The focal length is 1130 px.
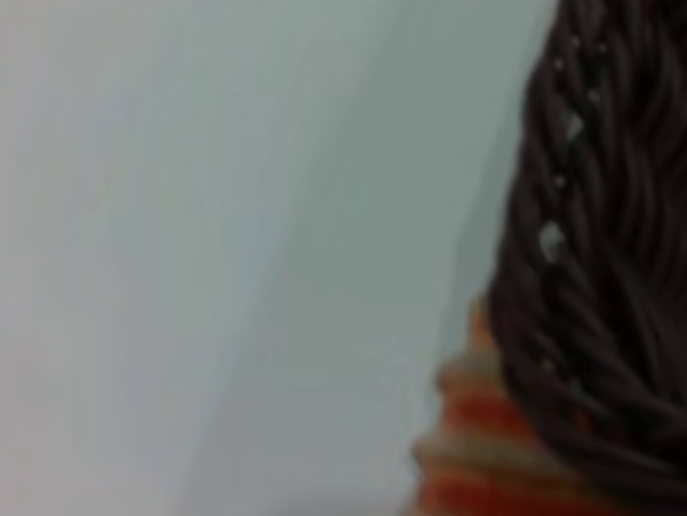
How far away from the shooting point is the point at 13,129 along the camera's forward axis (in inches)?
13.21

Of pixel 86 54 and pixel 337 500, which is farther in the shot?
pixel 86 54

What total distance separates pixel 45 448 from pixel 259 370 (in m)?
0.06

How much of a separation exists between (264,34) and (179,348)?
9.1 cm

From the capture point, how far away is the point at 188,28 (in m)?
0.33

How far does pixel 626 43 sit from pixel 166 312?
156 mm

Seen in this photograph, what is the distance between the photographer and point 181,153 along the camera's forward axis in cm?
31.1

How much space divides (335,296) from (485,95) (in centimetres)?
6.3

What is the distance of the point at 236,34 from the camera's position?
0.32 m

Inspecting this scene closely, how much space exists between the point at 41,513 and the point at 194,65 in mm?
126

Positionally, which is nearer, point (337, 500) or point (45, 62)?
point (337, 500)

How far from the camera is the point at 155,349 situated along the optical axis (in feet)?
0.96

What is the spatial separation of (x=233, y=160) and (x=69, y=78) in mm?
66

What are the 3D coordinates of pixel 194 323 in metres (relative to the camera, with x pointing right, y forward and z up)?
(-0.038, 0.292, -0.017)

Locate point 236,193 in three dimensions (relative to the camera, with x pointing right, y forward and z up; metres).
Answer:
(-0.028, 0.300, 0.017)

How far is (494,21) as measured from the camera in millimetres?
290

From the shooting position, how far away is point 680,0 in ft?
0.64

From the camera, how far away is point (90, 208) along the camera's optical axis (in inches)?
12.44

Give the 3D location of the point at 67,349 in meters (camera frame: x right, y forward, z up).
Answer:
(-0.073, 0.302, -0.024)

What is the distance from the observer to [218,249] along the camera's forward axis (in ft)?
0.97
